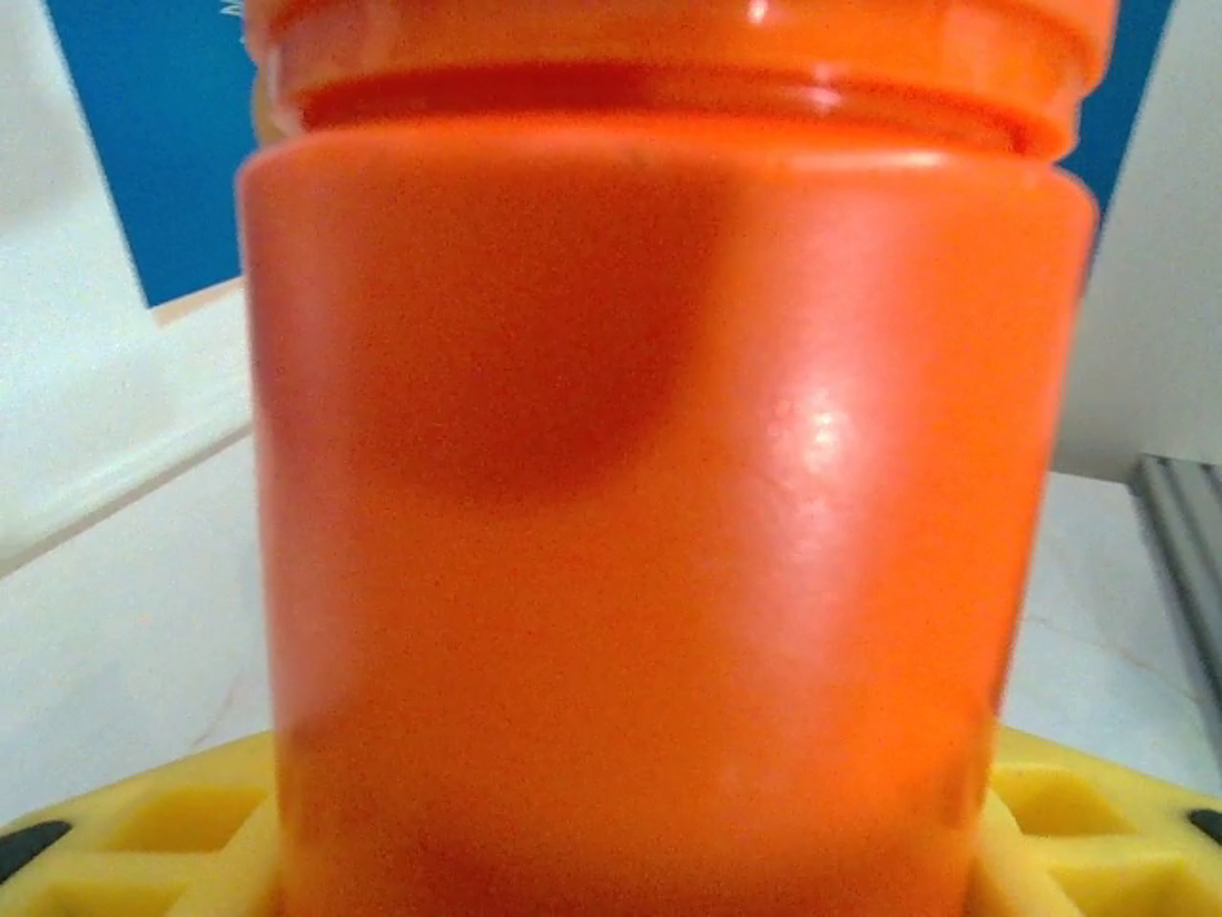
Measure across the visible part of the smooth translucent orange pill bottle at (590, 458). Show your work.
Real size ≈ 5.6 cm
Endpoints: (260, 458), (1045, 458)
Size in the image = 1045 - 260 = 785 px
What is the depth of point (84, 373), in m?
0.540
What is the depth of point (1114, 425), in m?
0.616
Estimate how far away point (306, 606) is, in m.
0.053
